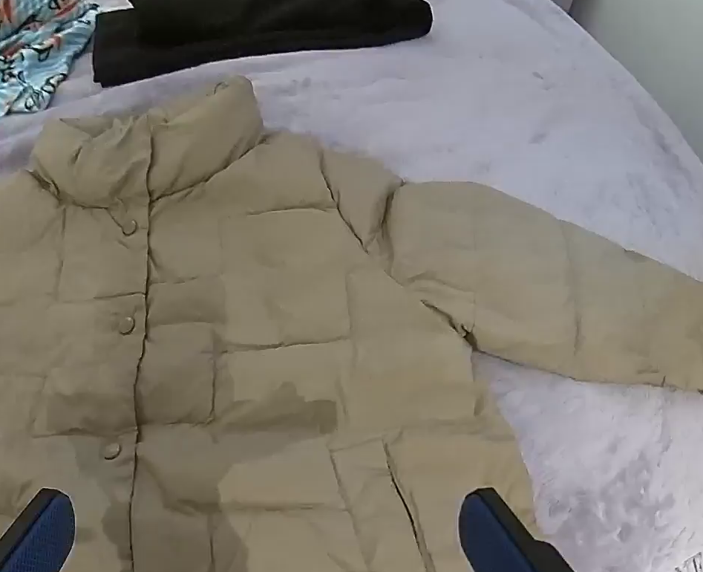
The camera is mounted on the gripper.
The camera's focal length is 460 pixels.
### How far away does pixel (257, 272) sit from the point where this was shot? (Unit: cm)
34.9 cm

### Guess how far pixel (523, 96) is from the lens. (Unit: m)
0.547 m

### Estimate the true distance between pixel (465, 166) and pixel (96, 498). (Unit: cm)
43.9 cm

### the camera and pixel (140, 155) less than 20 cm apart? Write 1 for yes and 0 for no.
0

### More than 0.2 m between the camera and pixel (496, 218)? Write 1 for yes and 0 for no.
1

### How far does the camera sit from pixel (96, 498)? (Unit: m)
0.239 m

